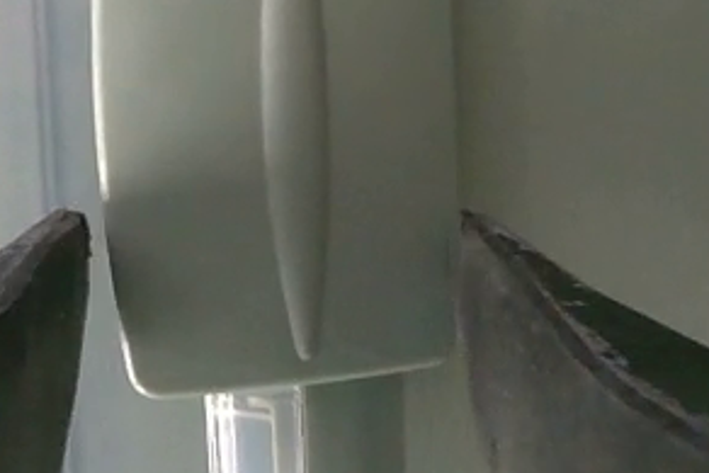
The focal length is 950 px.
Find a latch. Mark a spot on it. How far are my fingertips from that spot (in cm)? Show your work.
Where the fingertips would meet: at (272, 241), depth ≈ 14.9 cm
Latch: at (270, 132), depth ≈ 14.3 cm
Ahead = object depth - fingertip depth = 14.3 - 14.9 = -0.6 cm
Right of the fingertips ≈ 0.0 cm
Down from the fingertips ≈ -1.7 cm
Distance = √(ahead² + right² + down²) = √((-0.6)² + 0.0² + (-1.7)²) = 1.8 cm
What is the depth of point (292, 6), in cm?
14.2
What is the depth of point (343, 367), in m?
0.15
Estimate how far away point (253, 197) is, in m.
0.14
